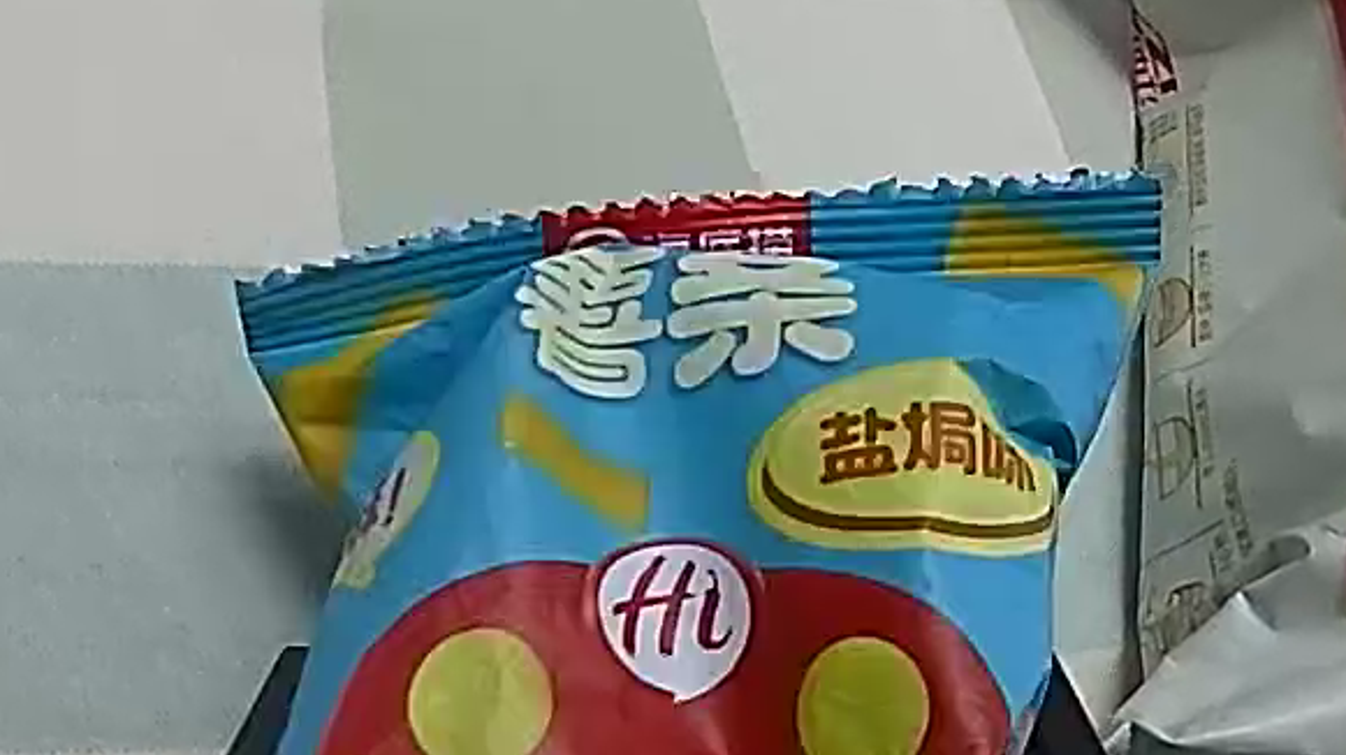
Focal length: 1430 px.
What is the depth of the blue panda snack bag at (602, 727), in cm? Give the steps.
Real size ~ 5.2 cm
Edge pixels: (289, 722), (1023, 736)
Size in pixels = sqrt((1023 - 289)**2 + (736 - 722)**2) = 734 px
Depth = focal length * real size / size in pixels = 1430 * 5.2 / 734 = 10.1 cm
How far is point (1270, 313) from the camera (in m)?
0.163
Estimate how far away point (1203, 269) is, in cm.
18.0
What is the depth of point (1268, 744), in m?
0.119
